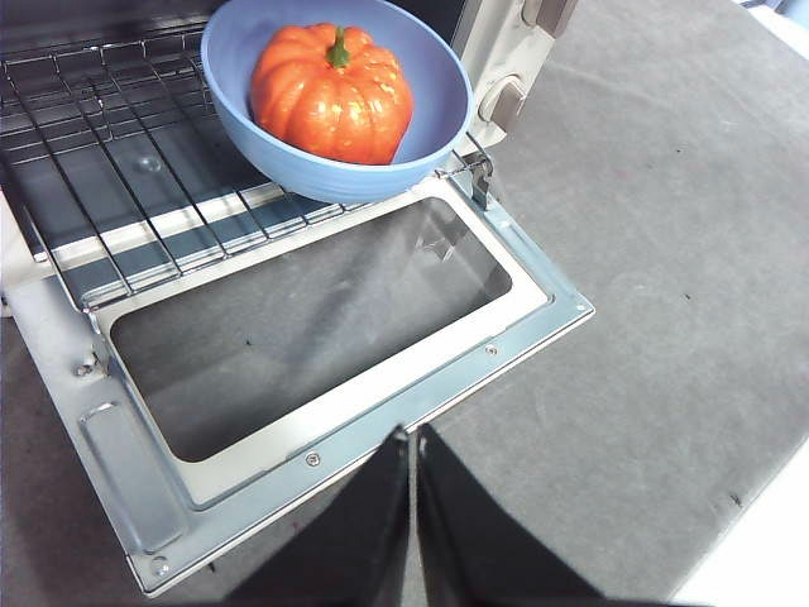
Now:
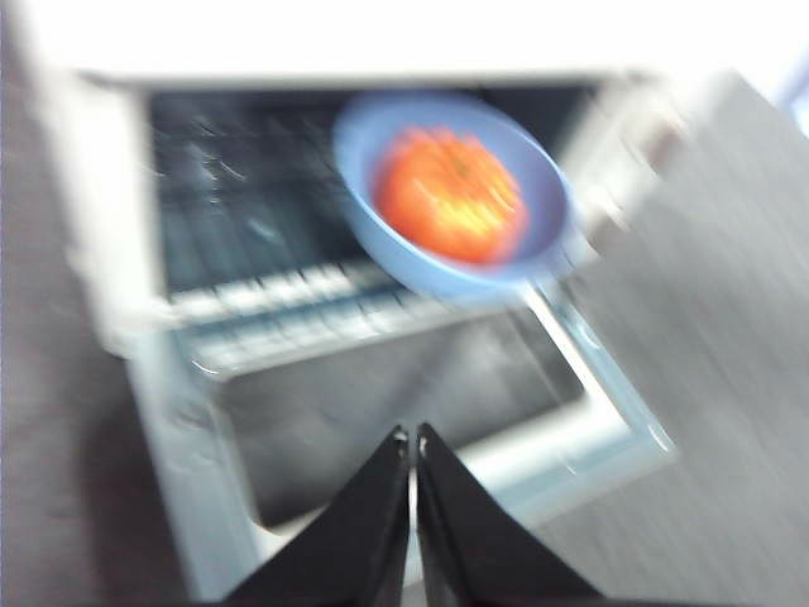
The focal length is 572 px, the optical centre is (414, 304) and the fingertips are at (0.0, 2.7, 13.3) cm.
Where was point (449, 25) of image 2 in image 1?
out of view
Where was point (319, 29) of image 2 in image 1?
out of view
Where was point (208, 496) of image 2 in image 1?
[122, 440]
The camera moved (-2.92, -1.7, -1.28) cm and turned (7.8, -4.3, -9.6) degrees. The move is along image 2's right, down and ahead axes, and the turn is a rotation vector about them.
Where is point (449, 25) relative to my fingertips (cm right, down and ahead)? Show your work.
Match in image 1: out of view, so can't triangulate
Depth ≈ 25.4 cm
Right of the camera = (x - centre x) * depth / focal length = (449 - 414) * 25.4 / 572 = 1.6 cm
Down from the camera = (y - centre y) * depth / focal length = (25 - 304) * 25.4 / 572 = -12.4 cm
From the fingertips = (right, down, depth) - fingertips = (1.6, -12.4, 25.4) - (0.0, 2.7, 13.3) = (1.6, -15.1, 12.1) cm
Would the fingertips close on that exact spot? no
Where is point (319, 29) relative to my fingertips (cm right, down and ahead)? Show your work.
Match in image 1: out of view, so can't triangulate
Depth ≈ 22.2 cm
Right of the camera = (x - centre x) * depth / focal length = (319 - 414) * 22.2 / 572 = -3.7 cm
Down from the camera = (y - centre y) * depth / focal length = (29 - 304) * 22.2 / 572 = -10.7 cm
From the fingertips = (right, down, depth) - fingertips = (-3.7, -10.7, 22.2) - (0.0, 2.7, 13.3) = (-3.7, -13.4, 8.9) cm
Would the fingertips close on that exact spot? no
